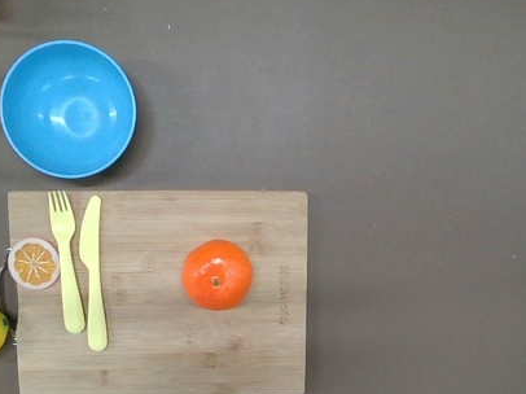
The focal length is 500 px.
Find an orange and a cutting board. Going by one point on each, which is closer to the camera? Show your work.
Orange: at (218, 272), depth ≈ 51.1 cm
Cutting board: at (171, 347), depth ≈ 57.7 cm
Depths: 51.1 < 57.7
Closer to the camera: orange
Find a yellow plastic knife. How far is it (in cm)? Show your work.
Location: (88, 241)
Opposite edges: (88, 201), (96, 350)
Size in pixels = √((96 − 88)² + (350 − 201)²) = 149 px
True size ≈ 16.8 cm
Distance from the camera = focal length × true size / size in pixels = 500 × 16.8 / 149 = 56.4 cm
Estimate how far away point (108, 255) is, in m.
0.558
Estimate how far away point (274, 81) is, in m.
0.559
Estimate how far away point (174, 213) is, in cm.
55.8
